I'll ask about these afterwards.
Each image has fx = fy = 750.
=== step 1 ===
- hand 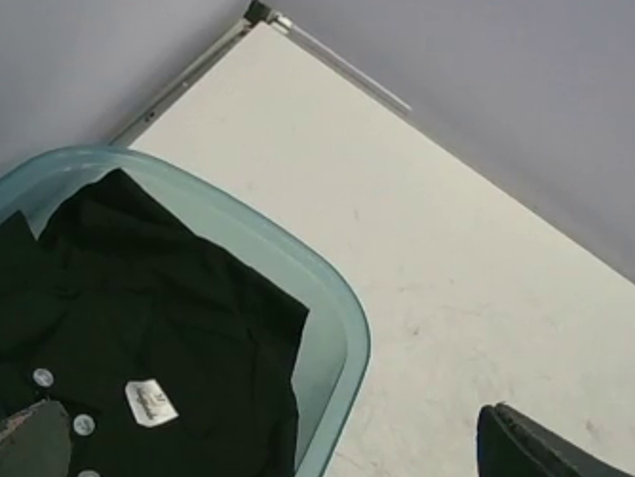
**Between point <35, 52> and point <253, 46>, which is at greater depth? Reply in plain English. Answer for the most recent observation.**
It would be point <253, 46>.

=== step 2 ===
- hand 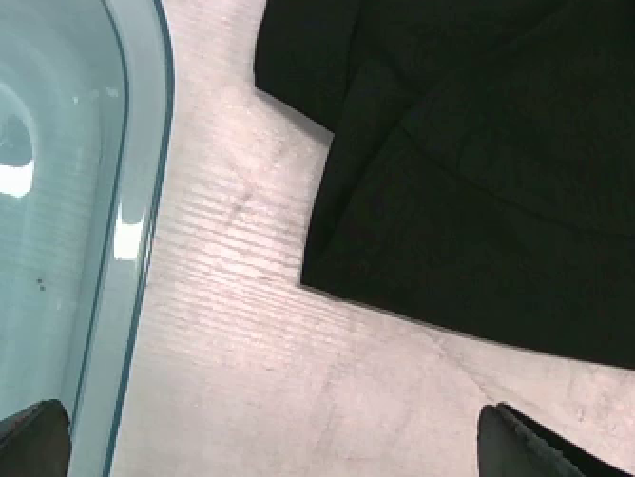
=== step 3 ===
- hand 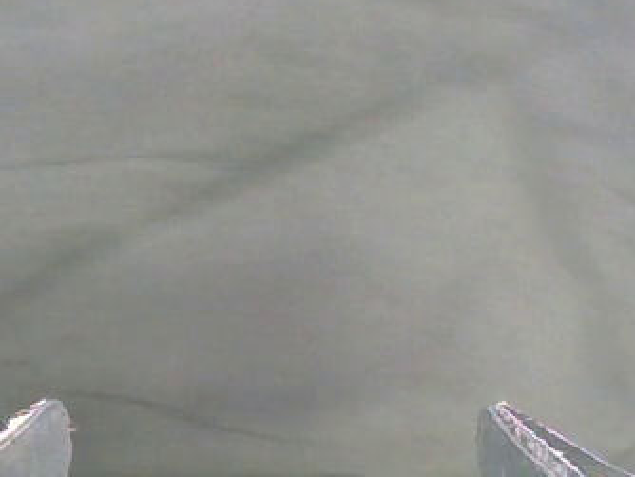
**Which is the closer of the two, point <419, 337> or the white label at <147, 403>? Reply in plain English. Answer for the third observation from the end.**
The white label at <147, 403> is closer to the camera.

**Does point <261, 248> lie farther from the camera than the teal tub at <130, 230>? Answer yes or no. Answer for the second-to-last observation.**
yes

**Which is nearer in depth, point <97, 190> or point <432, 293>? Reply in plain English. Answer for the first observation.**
I'd say point <97, 190>.

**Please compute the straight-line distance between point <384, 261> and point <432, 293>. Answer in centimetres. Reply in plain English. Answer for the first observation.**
Best guess: 5.3 centimeters.

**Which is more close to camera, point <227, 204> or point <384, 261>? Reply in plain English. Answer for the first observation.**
It's point <227, 204>.

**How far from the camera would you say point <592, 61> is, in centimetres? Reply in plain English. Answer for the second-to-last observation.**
Close to 30.7 centimeters.

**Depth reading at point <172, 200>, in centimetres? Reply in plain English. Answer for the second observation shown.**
Close to 28.2 centimeters.

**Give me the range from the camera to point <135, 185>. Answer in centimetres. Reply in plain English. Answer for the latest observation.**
24.5 centimeters.

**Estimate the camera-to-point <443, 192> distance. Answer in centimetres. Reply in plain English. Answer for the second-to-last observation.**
I'd estimate 29.0 centimeters.

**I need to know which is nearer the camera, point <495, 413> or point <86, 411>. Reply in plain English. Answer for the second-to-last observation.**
It's point <495, 413>.

